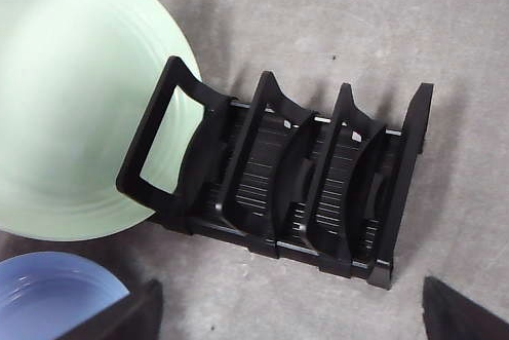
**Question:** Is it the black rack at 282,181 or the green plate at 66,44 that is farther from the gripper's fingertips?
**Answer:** The green plate

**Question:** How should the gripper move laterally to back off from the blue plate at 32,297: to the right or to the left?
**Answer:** Right

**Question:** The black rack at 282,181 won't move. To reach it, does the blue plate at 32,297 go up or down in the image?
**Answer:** Up

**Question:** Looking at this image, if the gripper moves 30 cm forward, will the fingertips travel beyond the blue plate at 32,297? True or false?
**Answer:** True

